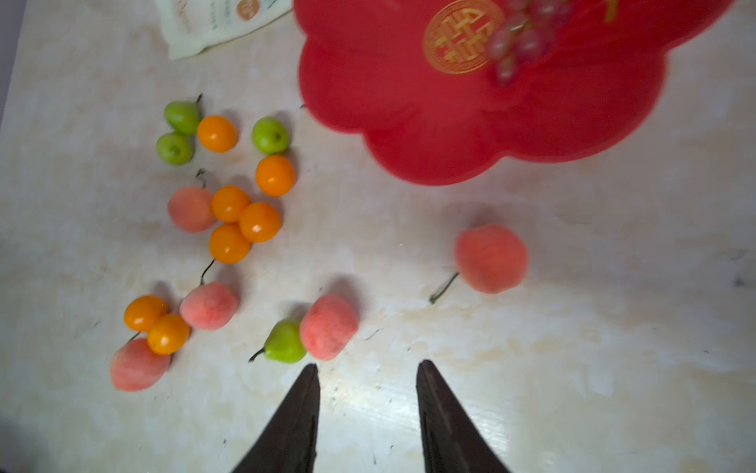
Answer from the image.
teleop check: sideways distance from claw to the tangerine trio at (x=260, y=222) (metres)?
Left: 0.087 metres.

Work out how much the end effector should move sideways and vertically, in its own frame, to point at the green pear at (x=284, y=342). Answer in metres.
Left: 0.061 metres; down: 0.076 metres.

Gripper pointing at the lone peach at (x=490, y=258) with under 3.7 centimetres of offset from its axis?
No.

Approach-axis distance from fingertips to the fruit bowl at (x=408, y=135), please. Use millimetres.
Approx. 138 millimetres.

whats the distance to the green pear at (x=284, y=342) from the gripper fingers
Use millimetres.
Approx. 126 millimetres.

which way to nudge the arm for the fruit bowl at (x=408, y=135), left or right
Right.

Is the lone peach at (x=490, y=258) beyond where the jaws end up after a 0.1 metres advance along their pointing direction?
No.

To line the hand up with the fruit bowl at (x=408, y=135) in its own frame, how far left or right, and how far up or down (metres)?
Right: 0.032 metres; up: 0.055 metres.

